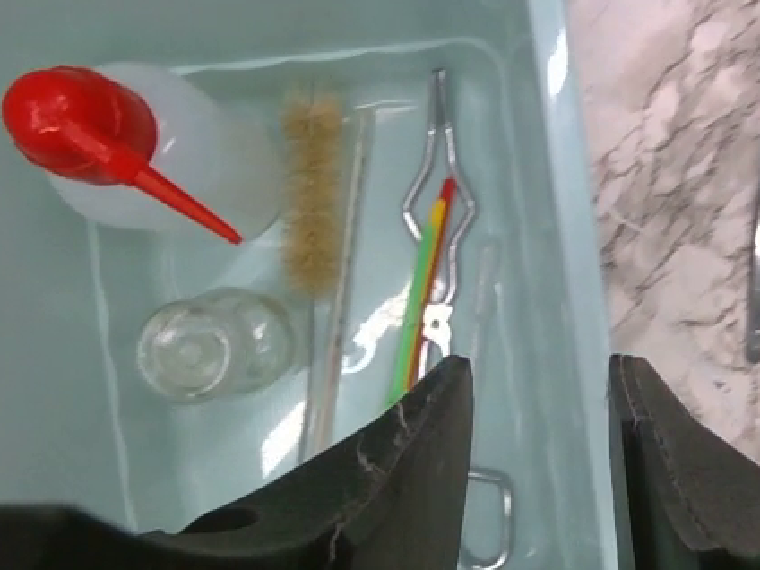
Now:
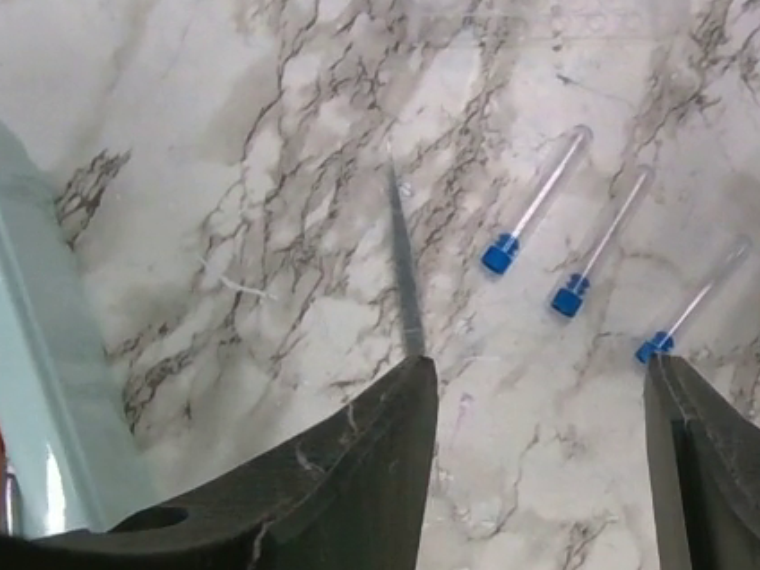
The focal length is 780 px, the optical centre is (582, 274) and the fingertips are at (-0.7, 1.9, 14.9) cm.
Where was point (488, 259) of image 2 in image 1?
out of view
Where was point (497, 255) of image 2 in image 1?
out of view
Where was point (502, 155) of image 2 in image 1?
out of view
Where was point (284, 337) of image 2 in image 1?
[650, 272]
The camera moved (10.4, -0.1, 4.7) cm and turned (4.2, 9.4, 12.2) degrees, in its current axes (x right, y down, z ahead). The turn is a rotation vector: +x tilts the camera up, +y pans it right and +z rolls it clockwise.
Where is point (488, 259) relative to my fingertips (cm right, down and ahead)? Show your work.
In image 1: out of view, so can't triangulate
Depth ≈ 35.6 cm
Right of the camera = (x - centre x) · depth / focal length = (488 - 582) · 35.6 / 780 = -4.3 cm
Down from the camera = (y - centre y) · depth / focal length = (259 - 274) · 35.6 / 780 = -0.7 cm
Offset = (right, down, depth) - fingertips = (-4.3, -0.7, 35.6) - (-0.7, 1.9, 14.9) = (-3.6, -2.6, 20.7) cm
Between the fingers? no
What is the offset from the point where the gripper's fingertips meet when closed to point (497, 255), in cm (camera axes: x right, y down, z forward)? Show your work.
In image 1: out of view, so can't triangulate
Depth ≈ 35.6 cm
Right of the camera = (x - centre x) · depth / focal length = (497 - 582) · 35.6 / 780 = -3.9 cm
Down from the camera = (y - centre y) · depth / focal length = (255 - 274) · 35.6 / 780 = -0.9 cm
Offset = (right, down, depth) - fingertips = (-3.9, -0.9, 35.6) - (-0.7, 1.9, 14.9) = (-3.2, -2.8, 20.7) cm
Between the fingers? no
